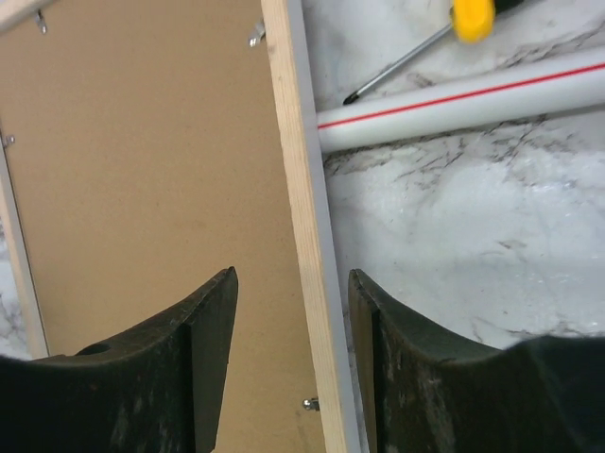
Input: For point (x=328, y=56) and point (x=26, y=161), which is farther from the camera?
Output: point (x=26, y=161)
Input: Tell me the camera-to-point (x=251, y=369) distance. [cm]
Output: 25.7
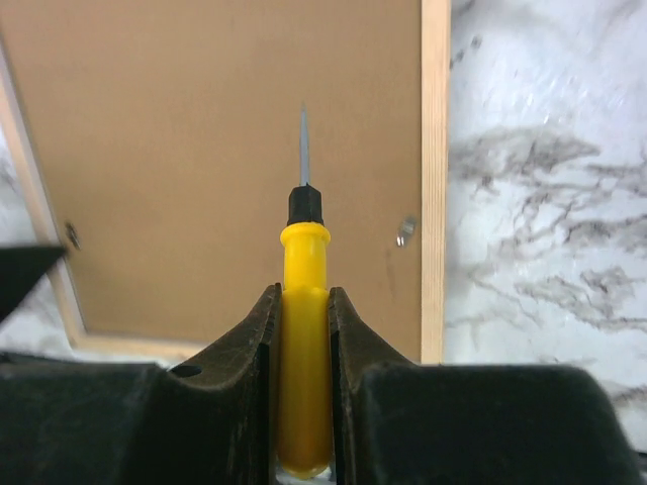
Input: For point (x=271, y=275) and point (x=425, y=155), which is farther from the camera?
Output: point (x=271, y=275)
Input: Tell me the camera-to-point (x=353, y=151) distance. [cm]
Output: 25.4
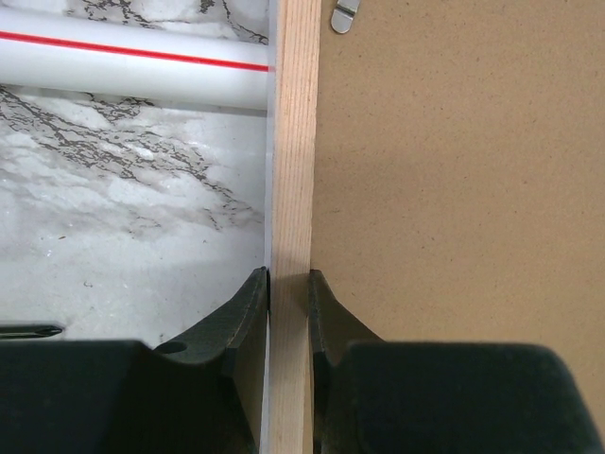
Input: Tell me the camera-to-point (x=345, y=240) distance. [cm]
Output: 15.6
